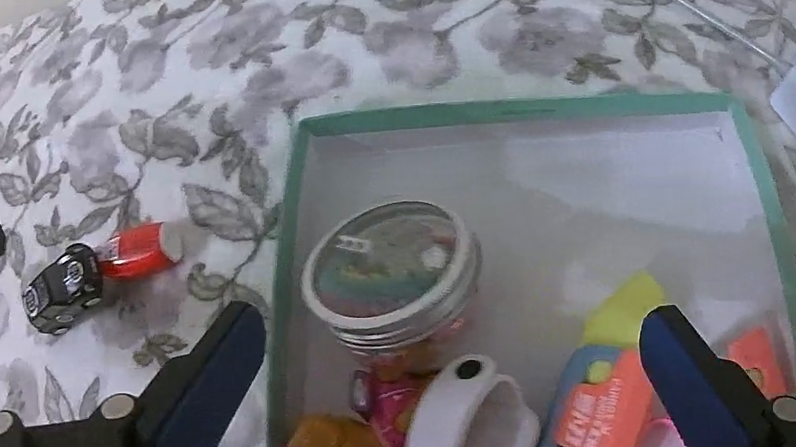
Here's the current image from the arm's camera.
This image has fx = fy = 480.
Q: What's the minimum gripper opening that fits around the metal-lidded jar at (390, 279)?
A: approximately 6.4 cm
Q: In this picture, how far from the camera is the metal-lidded jar at (390, 279)?
A: approximately 17.4 cm
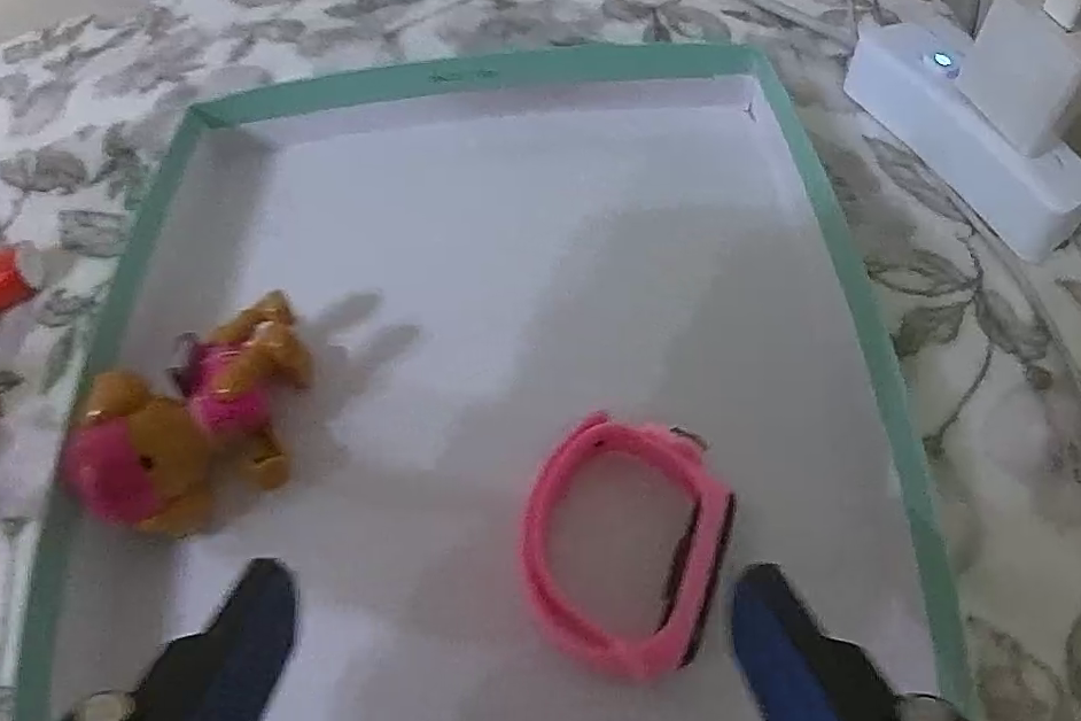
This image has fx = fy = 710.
Q: What's the minimum gripper opening that fits around the pink smartwatch?
A: approximately 4.7 cm
Q: In this picture, how far from the camera is the pink smartwatch?
A: approximately 17.0 cm
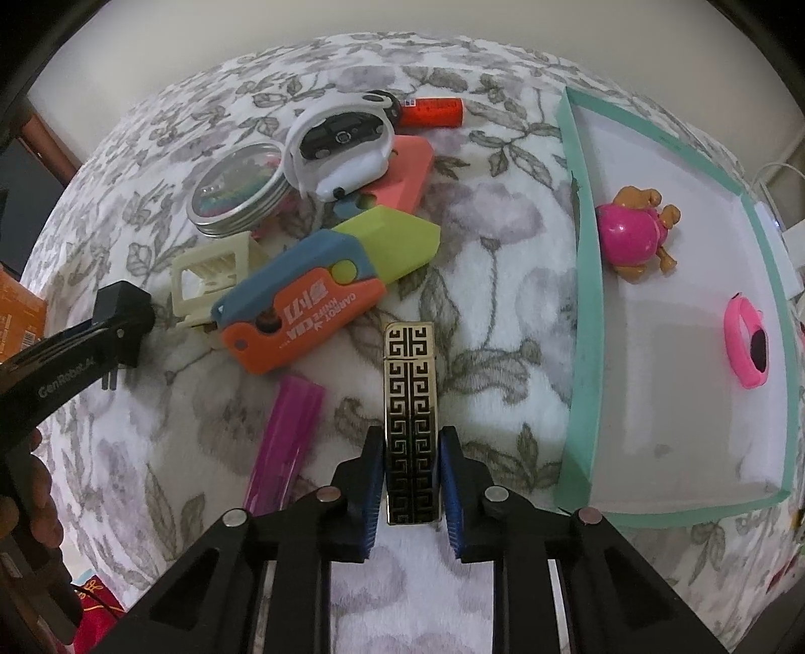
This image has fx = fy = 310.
Q: What's the minimum gripper opening that fits around the gold-and-black patterned bar?
A: approximately 1.9 cm
Q: In this picture, how far from the camera is the gold-and-black patterned bar?
A: approximately 11.7 cm
